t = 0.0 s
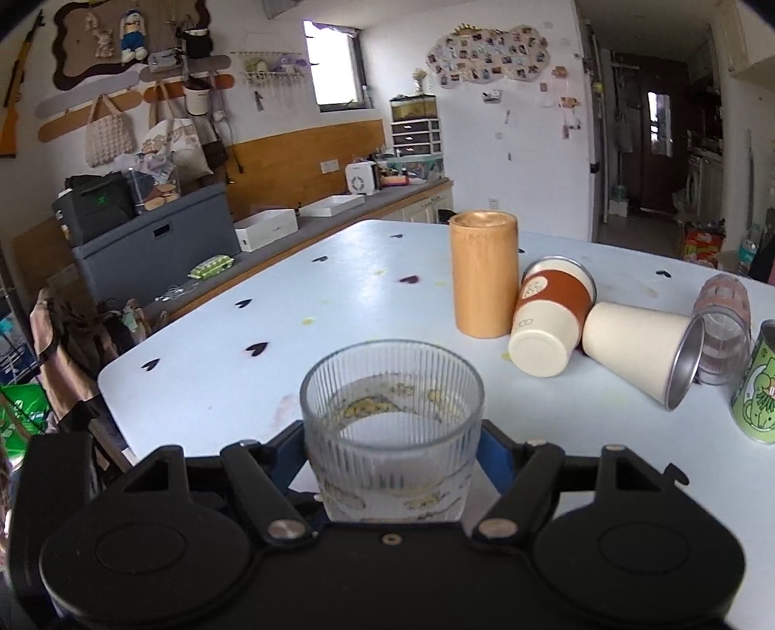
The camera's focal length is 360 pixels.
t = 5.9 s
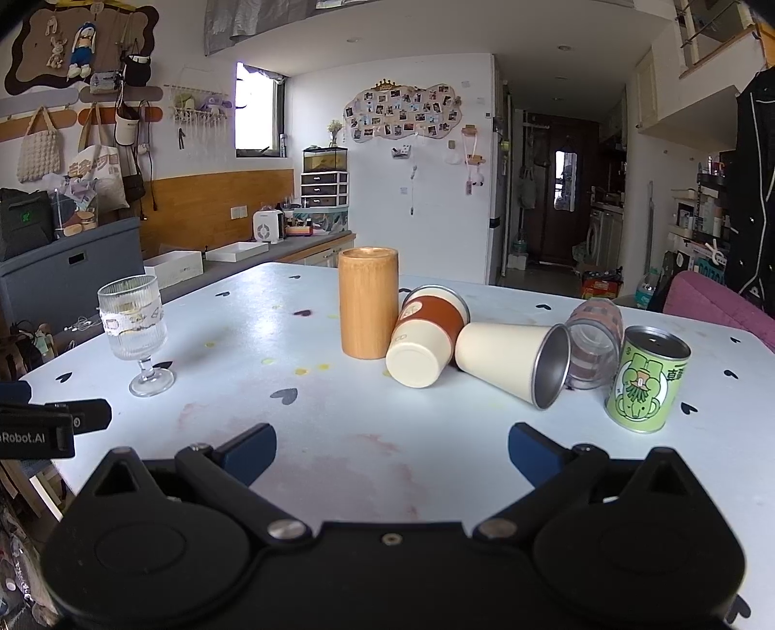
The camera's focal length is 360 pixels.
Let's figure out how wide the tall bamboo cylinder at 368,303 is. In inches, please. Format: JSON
{"answer_in": 2.7}

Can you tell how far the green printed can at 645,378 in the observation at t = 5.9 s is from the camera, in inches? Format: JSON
{"answer_in": 10.7}

